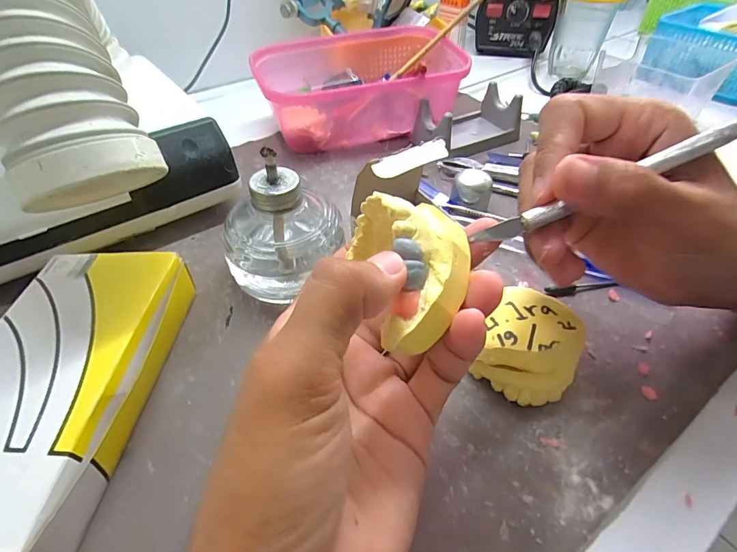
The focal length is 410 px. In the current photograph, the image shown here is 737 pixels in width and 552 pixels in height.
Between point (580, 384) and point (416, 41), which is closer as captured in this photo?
point (580, 384)

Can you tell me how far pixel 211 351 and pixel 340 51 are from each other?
0.338 m

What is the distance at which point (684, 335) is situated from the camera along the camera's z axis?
23.5cm

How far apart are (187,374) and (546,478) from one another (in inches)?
7.30

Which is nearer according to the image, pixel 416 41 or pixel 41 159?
pixel 41 159

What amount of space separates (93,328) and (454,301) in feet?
0.590

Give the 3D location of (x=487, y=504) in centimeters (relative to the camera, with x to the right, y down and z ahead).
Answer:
(5.1, 9.9, 17.5)

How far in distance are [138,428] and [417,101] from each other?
1.213ft

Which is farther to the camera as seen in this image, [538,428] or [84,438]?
[538,428]

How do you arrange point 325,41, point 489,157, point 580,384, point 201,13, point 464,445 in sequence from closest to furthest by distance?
1. point 464,445
2. point 580,384
3. point 489,157
4. point 325,41
5. point 201,13

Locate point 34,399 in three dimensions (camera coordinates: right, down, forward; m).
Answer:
(-0.145, 0.054, 0.176)

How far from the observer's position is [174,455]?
0.621ft

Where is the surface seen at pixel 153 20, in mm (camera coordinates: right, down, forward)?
(-303, -359, 571)

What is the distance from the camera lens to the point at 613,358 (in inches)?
8.87

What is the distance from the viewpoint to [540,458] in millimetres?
189

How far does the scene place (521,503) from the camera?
0.175 meters

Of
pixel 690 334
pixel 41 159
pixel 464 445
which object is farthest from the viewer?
pixel 690 334

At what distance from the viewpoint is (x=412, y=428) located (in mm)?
149

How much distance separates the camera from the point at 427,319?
0.430 feet

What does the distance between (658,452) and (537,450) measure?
2.17 inches

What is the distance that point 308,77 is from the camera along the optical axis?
410mm

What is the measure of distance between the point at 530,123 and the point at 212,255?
35.1cm

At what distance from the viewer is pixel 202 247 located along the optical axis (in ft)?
0.958
